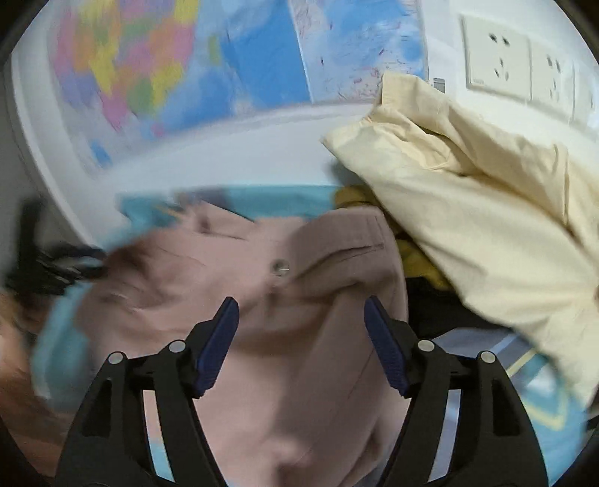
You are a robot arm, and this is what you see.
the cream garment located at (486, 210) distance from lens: 0.10 m
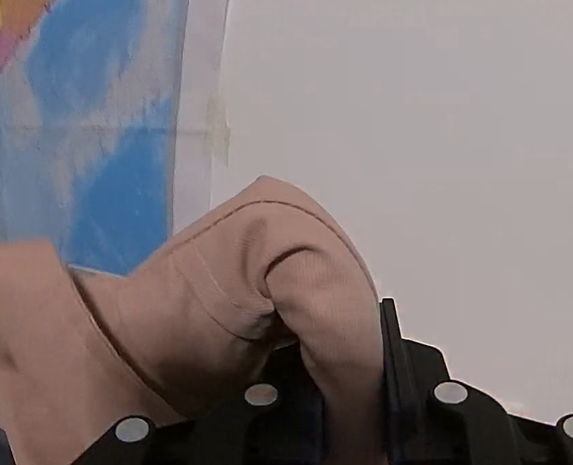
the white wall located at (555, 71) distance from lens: 0.25 m
